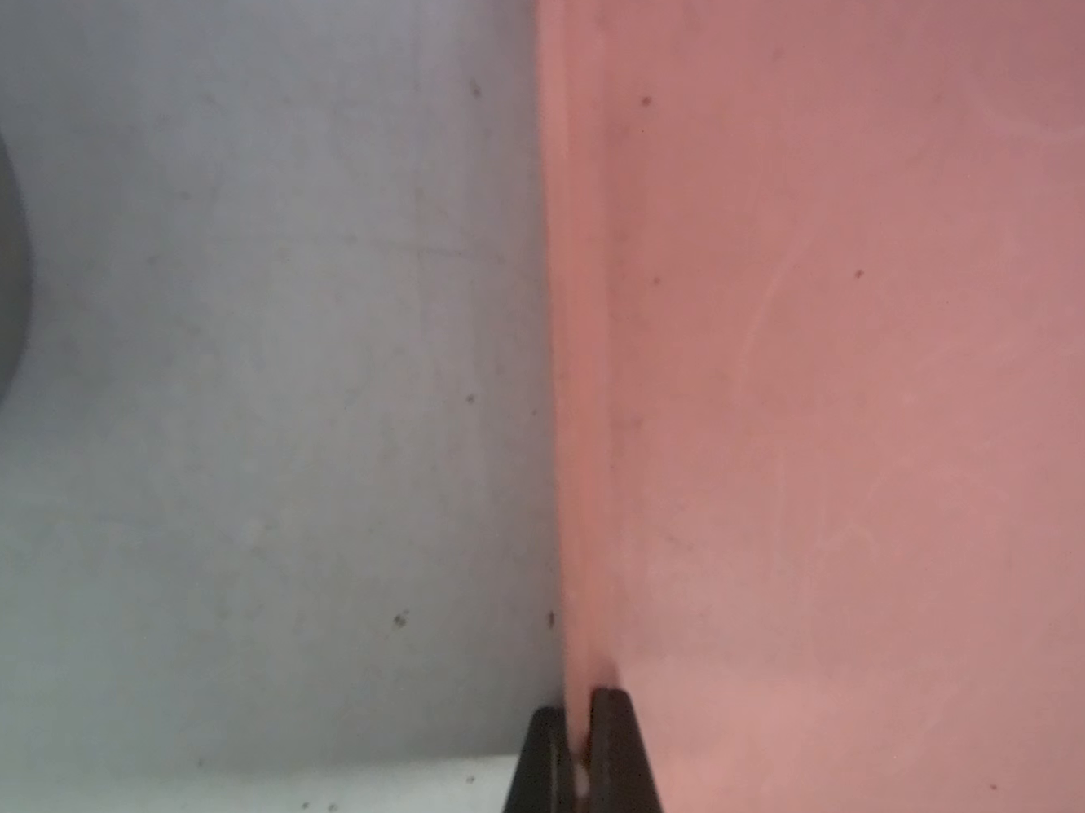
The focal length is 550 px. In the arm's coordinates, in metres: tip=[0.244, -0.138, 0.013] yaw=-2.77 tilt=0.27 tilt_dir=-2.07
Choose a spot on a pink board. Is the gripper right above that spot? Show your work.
Pink board: pixel (926, 164)
Going straight down, the gripper lands at: (539, 720)
Gap right in the image ≈ 0.054 m
Gap up in the image ≈ 0.084 m
Image right, in the arm's axes = (cos(yaw), sin(yaw)) = (cos(-2.77), sin(-2.77)) = (-0.932, -0.363)
Image up, in the arm's axes = (-sin(yaw), cos(yaw)) = (0.363, -0.932)
Move = gap right · image right + gap up · image up = 0.054 · (-0.932, -0.363) + 0.084 · (0.363, -0.932) = (-0.020, -0.098) m
Goal = tip + move = (0.244, -0.138) + (-0.020, -0.098) = (0.224, -0.236) m
Length of the move = √((-0.020)² + (-0.098)²) = 0.100 m
Lined up (within 0.02 m)? 0.100 ≥ 0.02, so no
